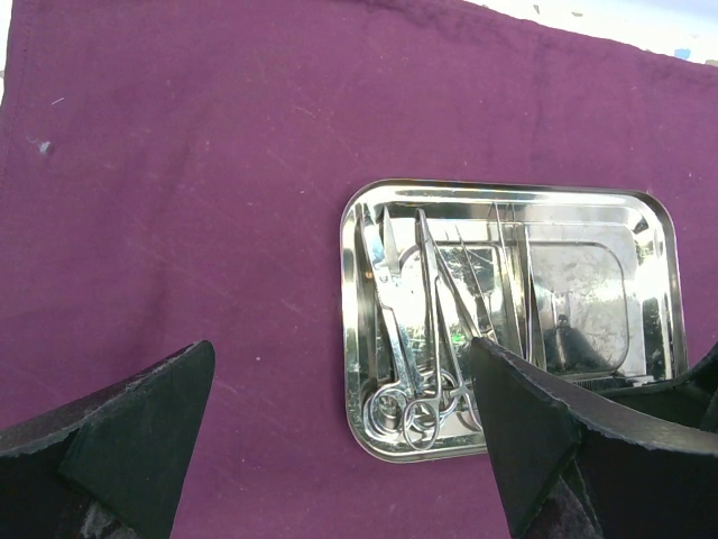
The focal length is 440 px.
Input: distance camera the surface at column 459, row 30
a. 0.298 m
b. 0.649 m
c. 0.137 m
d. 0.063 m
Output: a
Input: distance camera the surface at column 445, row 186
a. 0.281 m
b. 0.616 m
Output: a
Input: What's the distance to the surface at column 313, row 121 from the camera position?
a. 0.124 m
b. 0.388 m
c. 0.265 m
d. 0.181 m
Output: c
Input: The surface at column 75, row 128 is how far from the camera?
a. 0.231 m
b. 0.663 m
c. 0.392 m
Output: a
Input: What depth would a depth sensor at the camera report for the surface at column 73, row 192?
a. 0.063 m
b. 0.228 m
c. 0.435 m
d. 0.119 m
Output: b
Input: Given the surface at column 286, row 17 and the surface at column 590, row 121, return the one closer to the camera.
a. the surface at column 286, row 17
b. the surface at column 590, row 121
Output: a
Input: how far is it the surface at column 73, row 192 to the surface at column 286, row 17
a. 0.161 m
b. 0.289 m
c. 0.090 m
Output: a
